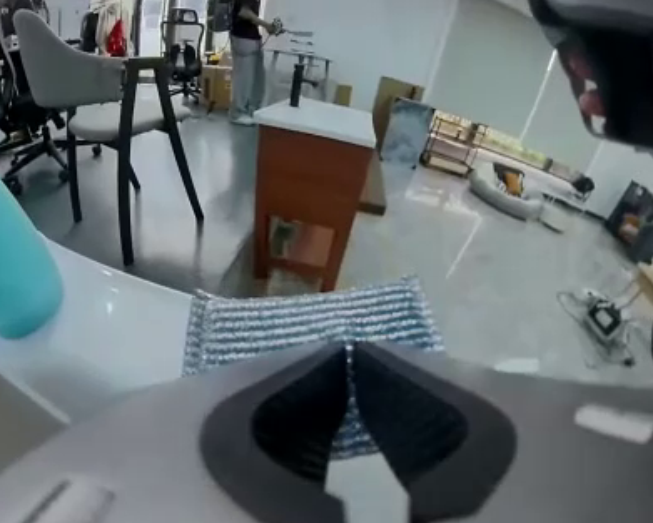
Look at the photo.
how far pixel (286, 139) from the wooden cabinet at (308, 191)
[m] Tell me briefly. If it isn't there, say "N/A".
Estimated: 0.20 m.

